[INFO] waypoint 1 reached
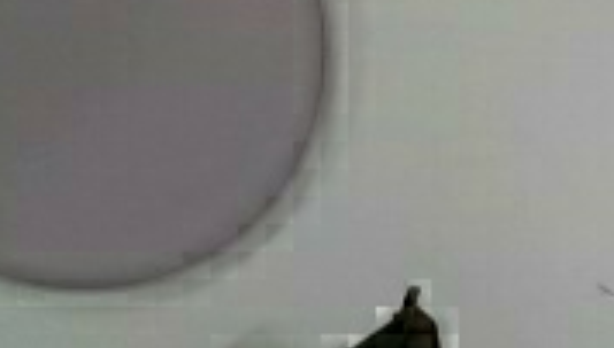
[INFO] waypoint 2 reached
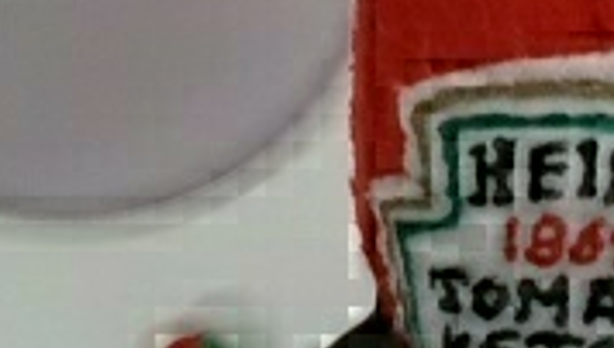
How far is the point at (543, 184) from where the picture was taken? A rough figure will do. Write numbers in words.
one hundred twenty-four millimetres
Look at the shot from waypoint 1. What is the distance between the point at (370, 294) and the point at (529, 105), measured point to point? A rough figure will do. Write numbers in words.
one hundred twenty-three millimetres
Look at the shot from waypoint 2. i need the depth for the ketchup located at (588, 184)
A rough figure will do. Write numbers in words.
one hundred twenty-four millimetres
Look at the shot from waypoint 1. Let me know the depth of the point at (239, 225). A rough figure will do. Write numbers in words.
five hundred sixteen millimetres
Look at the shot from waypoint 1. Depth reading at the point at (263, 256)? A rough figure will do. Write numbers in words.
five hundred twenty-eight millimetres
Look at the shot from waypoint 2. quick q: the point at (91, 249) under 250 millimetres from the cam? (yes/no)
no
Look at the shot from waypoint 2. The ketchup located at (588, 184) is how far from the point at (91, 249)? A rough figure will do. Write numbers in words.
three hundred twenty-five millimetres
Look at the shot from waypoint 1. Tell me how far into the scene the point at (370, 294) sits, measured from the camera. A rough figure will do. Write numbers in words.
five hundred twenty-five millimetres
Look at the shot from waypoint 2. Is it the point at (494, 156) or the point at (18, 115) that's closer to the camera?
the point at (494, 156)
